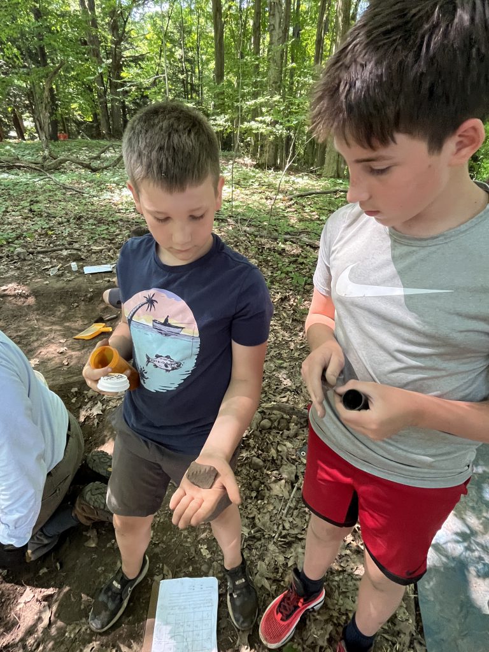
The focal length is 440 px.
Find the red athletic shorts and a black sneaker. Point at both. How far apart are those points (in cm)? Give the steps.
Red athletic shorts: pixel (377, 510), depth ≈ 80.2 cm
Black sneaker: pixel (114, 598), depth ≈ 108.4 cm
Offset in the image plane ≈ 65.6 cm
Depth offset = 108.4 - 80.2 = 28.2 cm
Total distance = sqrt(offset in the image plane^2 + depth offset^2) = sqrt(65.6^2 + 28.2^2) = 71.4 cm
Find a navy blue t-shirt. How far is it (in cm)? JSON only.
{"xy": [186, 335], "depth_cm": 87.0}
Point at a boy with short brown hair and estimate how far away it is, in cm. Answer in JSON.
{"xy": [181, 356], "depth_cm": 88.3}
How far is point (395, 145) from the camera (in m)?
0.601
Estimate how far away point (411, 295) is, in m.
0.704
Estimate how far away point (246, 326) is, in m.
0.848
